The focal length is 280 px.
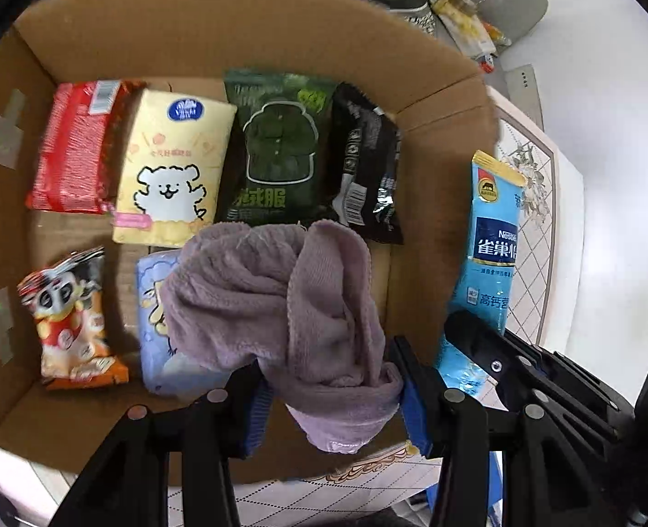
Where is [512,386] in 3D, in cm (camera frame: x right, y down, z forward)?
(7.4, 4.9, 8.5)

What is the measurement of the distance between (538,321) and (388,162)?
48.0 cm

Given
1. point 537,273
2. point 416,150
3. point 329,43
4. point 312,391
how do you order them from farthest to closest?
point 537,273, point 416,150, point 329,43, point 312,391

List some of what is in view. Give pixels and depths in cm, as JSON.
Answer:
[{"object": "sachet", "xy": [492, 250], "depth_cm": 11.8}, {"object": "green pack", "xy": [277, 149], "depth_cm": 15.0}]

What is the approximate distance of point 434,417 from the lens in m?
0.07

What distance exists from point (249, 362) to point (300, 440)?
0.08 m

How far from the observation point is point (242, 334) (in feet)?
0.30

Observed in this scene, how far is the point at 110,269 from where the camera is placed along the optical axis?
0.511 ft

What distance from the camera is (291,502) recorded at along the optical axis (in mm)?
248

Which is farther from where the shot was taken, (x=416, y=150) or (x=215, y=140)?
(x=416, y=150)

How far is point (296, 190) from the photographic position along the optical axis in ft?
0.51

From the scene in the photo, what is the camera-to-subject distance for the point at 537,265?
1.295 ft

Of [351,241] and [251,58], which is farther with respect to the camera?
[251,58]

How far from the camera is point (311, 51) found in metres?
0.15

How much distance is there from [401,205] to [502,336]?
14.8 centimetres

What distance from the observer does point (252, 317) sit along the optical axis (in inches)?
3.70

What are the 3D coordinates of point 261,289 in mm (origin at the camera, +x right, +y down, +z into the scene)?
(-22, 9, 97)
